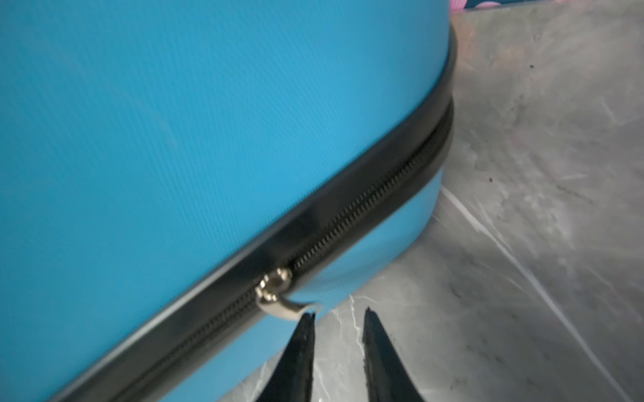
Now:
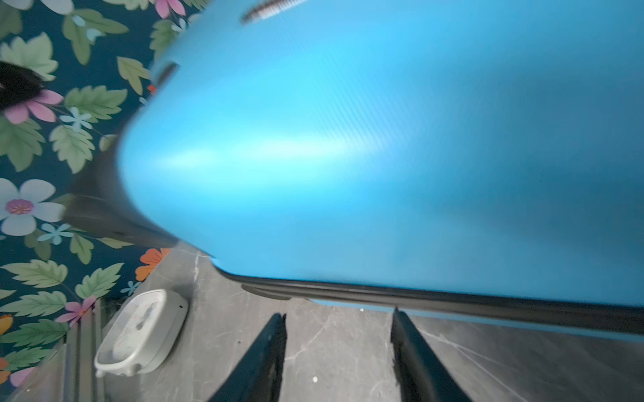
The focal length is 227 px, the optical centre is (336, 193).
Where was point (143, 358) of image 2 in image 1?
out of view
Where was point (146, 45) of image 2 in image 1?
out of view
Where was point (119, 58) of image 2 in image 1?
out of view
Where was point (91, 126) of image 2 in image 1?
out of view
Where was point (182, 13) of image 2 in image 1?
out of view
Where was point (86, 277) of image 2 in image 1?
out of view
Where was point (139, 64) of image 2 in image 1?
out of view
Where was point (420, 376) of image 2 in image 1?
on the gripper
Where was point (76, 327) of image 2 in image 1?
out of view
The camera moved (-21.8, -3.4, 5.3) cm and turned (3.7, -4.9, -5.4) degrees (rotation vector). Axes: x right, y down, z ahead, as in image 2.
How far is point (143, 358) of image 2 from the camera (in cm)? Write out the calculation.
In image 1: out of view, so can't triangulate
Depth by eye ≈ 27.0 cm
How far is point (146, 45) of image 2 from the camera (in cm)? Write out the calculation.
In image 1: out of view, so can't triangulate
Depth by eye ≈ 38.5 cm
